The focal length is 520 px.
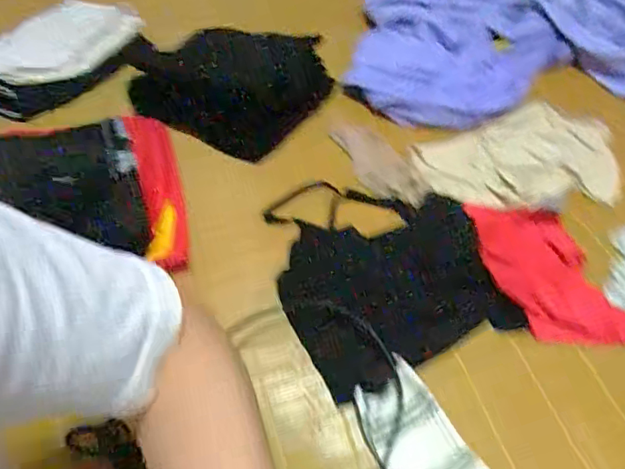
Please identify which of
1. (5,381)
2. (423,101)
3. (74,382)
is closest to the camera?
(5,381)

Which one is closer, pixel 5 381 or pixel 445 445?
pixel 5 381

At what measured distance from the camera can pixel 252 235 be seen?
2.127 ft

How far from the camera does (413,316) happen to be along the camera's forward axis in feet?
1.926

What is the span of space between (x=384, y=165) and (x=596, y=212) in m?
0.283

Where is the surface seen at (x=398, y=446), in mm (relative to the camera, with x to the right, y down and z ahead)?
(80, 196, 483)

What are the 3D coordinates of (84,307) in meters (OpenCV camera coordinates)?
(-0.111, 0.036, 0.266)

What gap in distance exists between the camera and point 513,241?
613 mm

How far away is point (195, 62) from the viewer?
801 mm

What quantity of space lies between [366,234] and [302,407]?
22.8 cm

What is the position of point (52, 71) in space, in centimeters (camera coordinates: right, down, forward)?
(-38.8, -24.5, 81.2)

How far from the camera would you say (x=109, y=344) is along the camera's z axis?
10.54 inches

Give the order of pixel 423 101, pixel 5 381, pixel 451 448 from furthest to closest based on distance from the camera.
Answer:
pixel 423 101, pixel 451 448, pixel 5 381

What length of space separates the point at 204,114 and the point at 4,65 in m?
0.277

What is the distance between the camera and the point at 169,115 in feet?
2.838

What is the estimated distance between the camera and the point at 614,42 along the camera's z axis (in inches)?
34.06

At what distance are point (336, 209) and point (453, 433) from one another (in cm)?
30.3

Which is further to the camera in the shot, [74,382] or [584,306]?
[584,306]

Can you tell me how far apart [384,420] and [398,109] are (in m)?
0.483

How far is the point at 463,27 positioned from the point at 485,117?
0.676 feet

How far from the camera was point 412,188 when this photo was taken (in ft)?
2.210

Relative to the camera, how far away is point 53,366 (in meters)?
0.244
